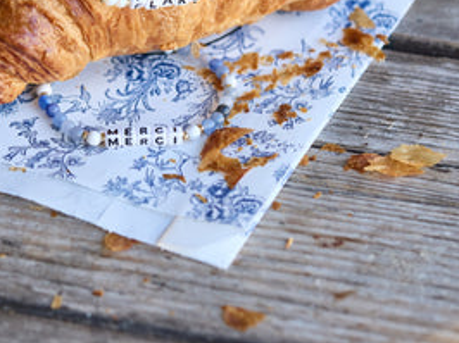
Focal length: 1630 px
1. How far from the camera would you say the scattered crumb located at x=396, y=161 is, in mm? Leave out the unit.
587
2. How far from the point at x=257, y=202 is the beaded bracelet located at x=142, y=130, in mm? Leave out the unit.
51
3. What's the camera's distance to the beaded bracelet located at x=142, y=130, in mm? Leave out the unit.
587
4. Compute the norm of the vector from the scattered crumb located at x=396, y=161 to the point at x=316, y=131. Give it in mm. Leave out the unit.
30
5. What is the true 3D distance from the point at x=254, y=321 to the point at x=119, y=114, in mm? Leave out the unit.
97
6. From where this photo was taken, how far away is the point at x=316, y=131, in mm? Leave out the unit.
588
